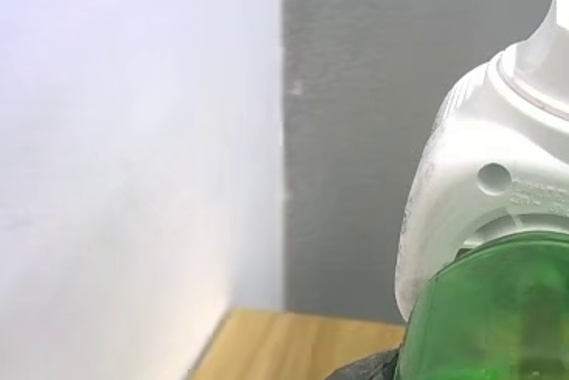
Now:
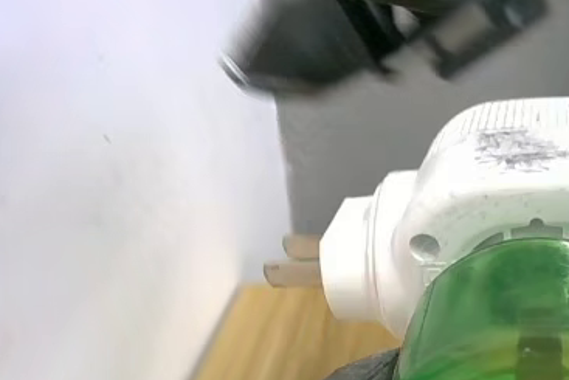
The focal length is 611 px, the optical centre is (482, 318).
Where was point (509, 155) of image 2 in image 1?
moved
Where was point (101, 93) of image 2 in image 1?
[131, 118]
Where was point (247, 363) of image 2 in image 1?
out of view
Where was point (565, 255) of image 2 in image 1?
moved
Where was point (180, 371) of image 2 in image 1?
out of view
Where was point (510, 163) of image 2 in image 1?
moved
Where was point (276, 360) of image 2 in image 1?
out of view
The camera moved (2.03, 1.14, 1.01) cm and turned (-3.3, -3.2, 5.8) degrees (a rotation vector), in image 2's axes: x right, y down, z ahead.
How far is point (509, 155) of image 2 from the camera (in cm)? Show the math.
In image 1: it moved, so can't triangulate
Depth by eye ≈ 10.3 cm
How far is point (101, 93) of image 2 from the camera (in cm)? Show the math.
In image 1: (131, 118)
Lens distortion: small
With the camera's turn undone = (131, 118) rotated by (3.3, 3.2, -5.8) degrees = (149, 120)
Parallax in x = 149 - 101 = 48 px
Pixels from centre = 149 - 482 = -333 px
Depth = (focal length · move right - pixels from centre · move ahead) / parallax = (611 · 2.03 - (-333) · 1.01) / 48 = (1240.33 - (-336.33)) / 48 = 1576.66 / 48 = 32.8 cm
